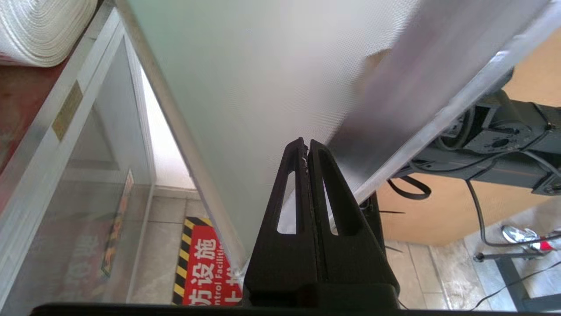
Point to the red hazard-striped floor sign, then give the depth in metres.
=> (x=204, y=267), 1.30 m
What's the distance to the point at (x=440, y=150) from the camera position? (Unit: metres) Digits only.
=> 0.36
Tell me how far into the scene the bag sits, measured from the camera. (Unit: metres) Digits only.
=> No bag in view.
